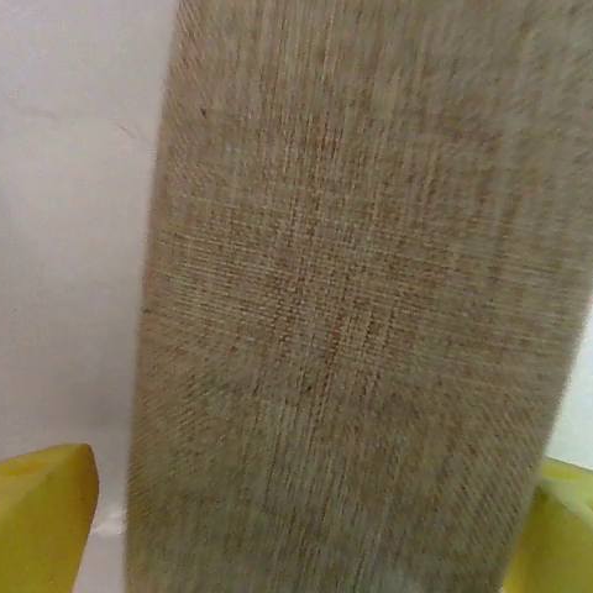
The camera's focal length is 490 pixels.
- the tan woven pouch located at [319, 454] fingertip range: 2.7cm
